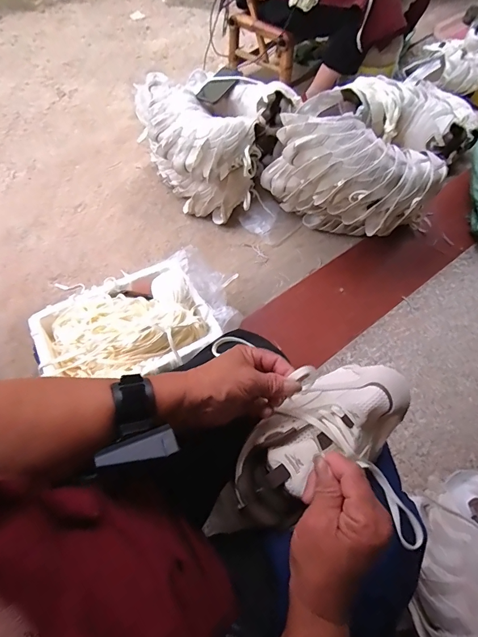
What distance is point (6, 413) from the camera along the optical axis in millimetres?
297

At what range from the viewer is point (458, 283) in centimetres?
109.6

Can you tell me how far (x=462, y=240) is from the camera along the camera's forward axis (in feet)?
3.87

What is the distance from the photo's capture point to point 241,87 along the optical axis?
110.0 centimetres

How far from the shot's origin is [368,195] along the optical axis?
0.91 metres

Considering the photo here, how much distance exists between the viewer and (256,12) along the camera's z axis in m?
1.32

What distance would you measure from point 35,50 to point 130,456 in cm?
190.5

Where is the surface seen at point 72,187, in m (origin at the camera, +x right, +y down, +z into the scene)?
(-0.549, -0.433, 1.236)

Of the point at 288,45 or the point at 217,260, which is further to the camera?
the point at 288,45

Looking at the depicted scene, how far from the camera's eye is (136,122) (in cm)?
138.0

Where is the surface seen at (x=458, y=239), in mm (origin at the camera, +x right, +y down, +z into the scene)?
(692, -249, 1179)

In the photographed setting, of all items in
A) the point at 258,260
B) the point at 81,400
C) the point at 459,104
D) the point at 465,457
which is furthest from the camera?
the point at 459,104

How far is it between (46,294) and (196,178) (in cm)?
52.9

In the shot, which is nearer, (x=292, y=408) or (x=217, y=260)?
(x=292, y=408)

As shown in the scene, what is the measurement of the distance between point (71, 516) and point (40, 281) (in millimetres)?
897

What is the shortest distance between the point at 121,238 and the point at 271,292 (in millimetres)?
484

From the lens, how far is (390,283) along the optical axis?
3.503ft

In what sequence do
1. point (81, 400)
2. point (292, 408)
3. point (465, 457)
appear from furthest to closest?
1. point (465, 457)
2. point (292, 408)
3. point (81, 400)

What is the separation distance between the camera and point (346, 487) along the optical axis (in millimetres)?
279

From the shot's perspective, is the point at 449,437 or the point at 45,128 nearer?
the point at 449,437

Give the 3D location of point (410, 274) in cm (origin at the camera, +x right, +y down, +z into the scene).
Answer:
(49.9, -12.8, 109.0)

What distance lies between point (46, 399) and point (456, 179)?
1441 mm

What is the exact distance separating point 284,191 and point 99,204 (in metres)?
0.59
